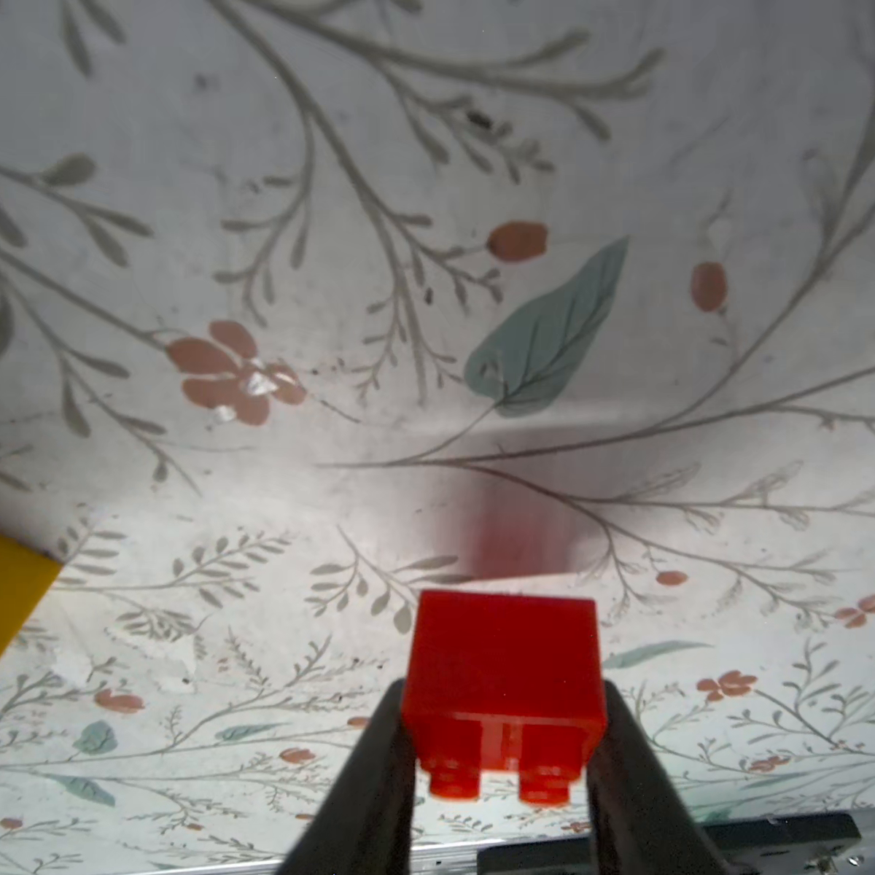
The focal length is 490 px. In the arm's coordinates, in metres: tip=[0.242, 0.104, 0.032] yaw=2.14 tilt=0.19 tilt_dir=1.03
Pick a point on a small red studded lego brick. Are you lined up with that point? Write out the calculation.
Small red studded lego brick: at (504, 671)
Spot straight below the gripper: (511, 708)
Offset right in the image ≈ -0.002 m
Offset up in the image ≈ 0.018 m
Image right, in the arm's axes = (cos(yaw), sin(yaw)) = (cos(2.14), sin(2.14)) = (-0.539, 0.842)
Image up, in the arm's axes = (-sin(yaw), cos(yaw)) = (-0.842, -0.539)
Move = offset right × image right + offset up × image up = -0.002 × (-0.539, 0.842) + 0.018 × (-0.842, -0.539) = (-0.014, -0.011) m
Goal = tip + move = (0.242, 0.104) + (-0.014, -0.011) = (0.228, 0.093) m
Length of the move = √((-0.014)² + (-0.011)²) = 0.018 m
Lined up (within 0.02 m)? 0.018 < 0.02, so yes
